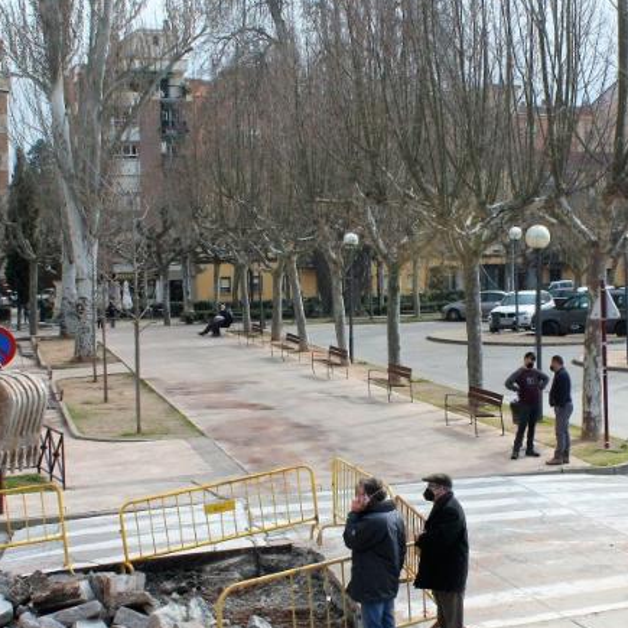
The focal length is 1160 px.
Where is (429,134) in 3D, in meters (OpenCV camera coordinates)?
(2.31, -3.57, 23.38)

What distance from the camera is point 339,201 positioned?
33895 mm

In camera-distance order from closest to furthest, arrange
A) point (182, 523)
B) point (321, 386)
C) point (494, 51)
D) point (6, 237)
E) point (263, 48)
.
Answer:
point (182, 523)
point (494, 51)
point (321, 386)
point (263, 48)
point (6, 237)

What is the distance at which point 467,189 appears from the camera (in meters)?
24.3

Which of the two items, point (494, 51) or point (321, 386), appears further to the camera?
point (321, 386)

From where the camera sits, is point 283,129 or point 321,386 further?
point 283,129

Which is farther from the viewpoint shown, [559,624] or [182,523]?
[182,523]

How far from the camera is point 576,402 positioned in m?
24.9

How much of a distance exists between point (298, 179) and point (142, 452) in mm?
17846

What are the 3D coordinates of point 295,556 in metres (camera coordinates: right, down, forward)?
(-0.19, 2.49, 11.82)

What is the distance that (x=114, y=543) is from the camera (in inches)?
509

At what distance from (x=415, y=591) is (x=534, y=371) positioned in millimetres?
8330

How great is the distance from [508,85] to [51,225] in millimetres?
40176

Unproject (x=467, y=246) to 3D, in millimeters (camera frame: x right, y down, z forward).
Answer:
(3264, -1443, 24851)

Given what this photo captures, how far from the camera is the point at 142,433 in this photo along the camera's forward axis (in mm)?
21928

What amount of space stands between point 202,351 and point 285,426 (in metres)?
20.9

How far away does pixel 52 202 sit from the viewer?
5475cm

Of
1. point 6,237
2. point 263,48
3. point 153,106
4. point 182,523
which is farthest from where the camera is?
point 153,106

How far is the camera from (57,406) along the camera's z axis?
84.5ft

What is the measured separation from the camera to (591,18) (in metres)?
22.1

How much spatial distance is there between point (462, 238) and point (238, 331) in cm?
3015

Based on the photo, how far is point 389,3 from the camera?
2455 centimetres

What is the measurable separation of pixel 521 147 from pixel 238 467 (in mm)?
9722
